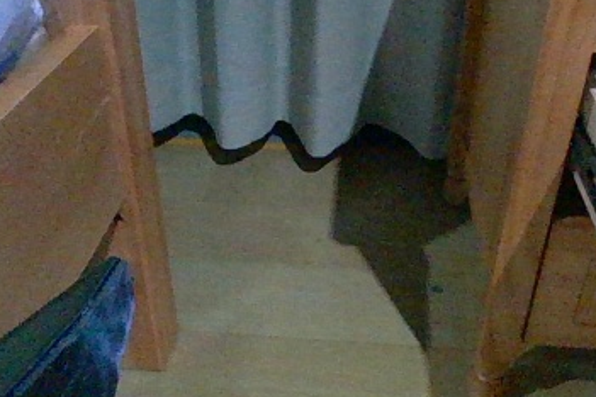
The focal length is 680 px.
distance from fingertips to the nightstand near (545, 70)?
A. 0.185 m
B. 0.402 m
C. 1.891 m
D. 0.872 m
B. 0.402 m
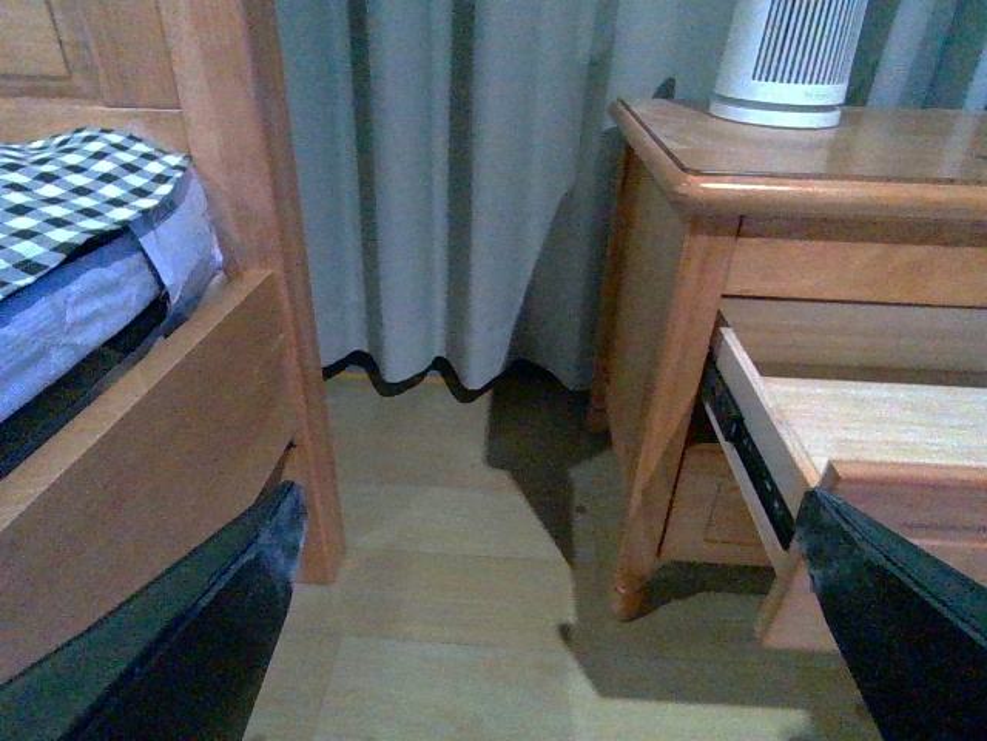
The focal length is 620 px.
distance from fingertips to the bedding near (79, 187)?
A. 0.177 m
B. 0.393 m
C. 0.264 m
D. 0.119 m
B. 0.393 m
